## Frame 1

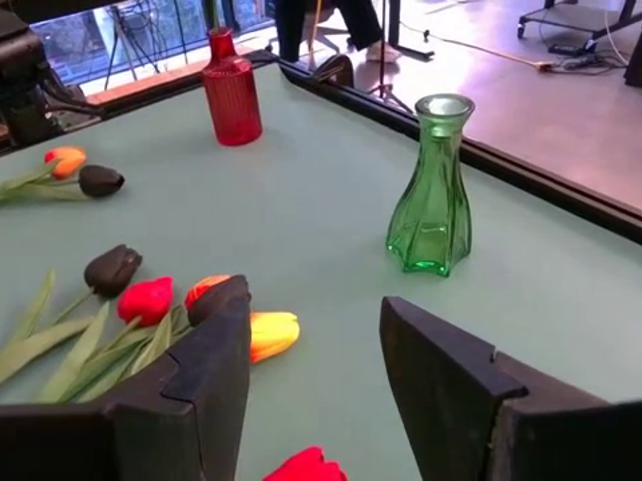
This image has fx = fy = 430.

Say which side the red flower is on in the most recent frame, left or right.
Left.

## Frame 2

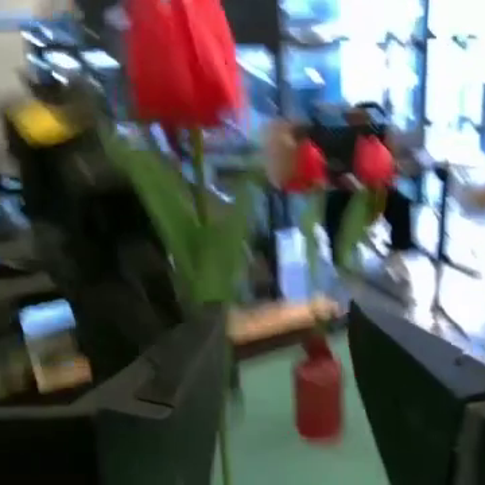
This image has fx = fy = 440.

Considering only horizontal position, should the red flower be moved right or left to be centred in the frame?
Left.

